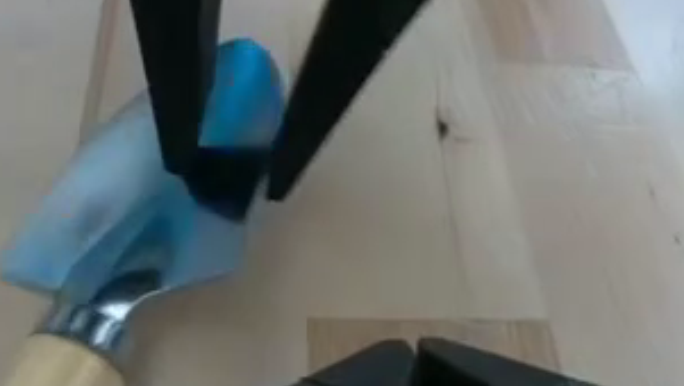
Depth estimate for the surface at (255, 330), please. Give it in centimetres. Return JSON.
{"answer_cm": 12.7}
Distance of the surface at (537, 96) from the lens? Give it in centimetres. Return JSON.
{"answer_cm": 17.9}
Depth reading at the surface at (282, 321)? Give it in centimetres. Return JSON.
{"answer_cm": 12.9}
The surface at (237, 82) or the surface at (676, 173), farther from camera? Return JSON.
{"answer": "surface at (676, 173)"}
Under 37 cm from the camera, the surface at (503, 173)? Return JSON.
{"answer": true}
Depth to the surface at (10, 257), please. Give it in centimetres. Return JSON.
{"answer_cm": 12.8}
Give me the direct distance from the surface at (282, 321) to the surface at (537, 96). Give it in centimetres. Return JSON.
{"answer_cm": 8.9}
